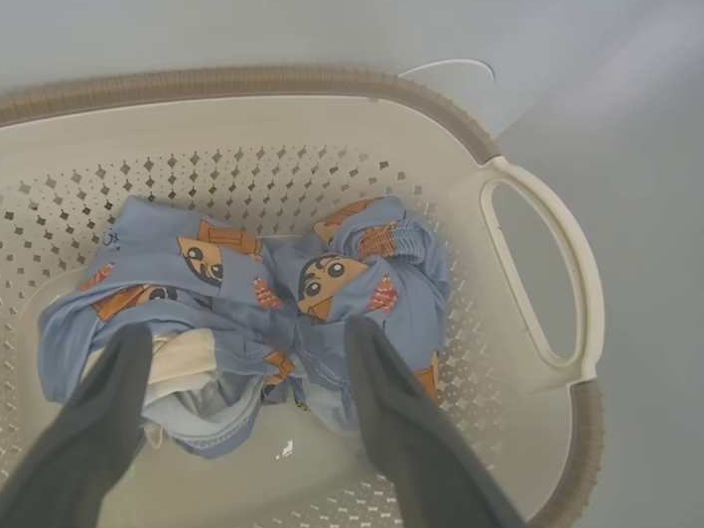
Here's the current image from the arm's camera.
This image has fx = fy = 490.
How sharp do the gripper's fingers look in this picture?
Blurry and out of focus
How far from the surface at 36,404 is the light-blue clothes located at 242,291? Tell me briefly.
13.9 cm
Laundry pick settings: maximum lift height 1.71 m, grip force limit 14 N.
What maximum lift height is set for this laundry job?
The maximum lift height is set to 1.71 m.
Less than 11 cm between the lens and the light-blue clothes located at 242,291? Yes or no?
no
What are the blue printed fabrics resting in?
A cream plastic basket with holes
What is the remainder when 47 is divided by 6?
5
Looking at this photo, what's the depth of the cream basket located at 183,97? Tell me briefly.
The depth is 22.2 cm.
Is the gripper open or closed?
Open
